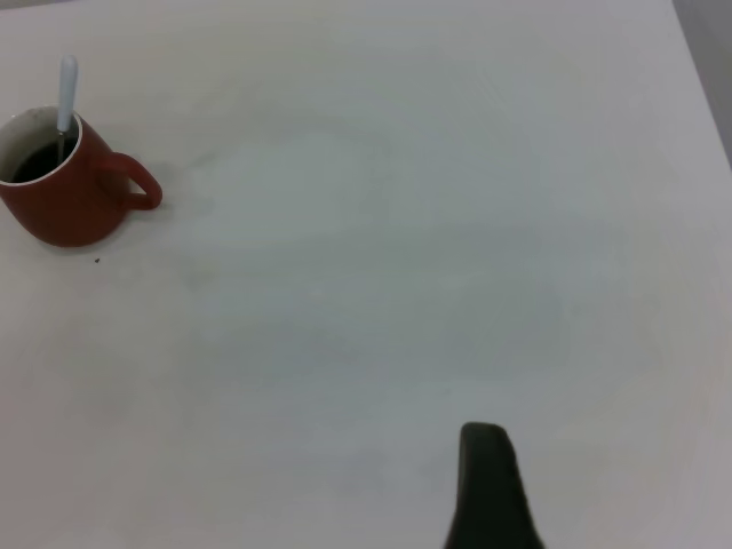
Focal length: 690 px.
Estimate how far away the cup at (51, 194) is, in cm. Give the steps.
Real size: about 9.4 cm
Edges: (22, 224), (104, 141)
Size in the image = sqrt((104 - 22)^2 + (224 - 141)^2) = 117 px
Distance = focal length * real size / size in the image = 690 * 9.4 / 117 = 55.4 cm
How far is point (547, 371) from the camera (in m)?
0.503
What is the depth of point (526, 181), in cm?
58.5
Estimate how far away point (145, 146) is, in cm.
64.6
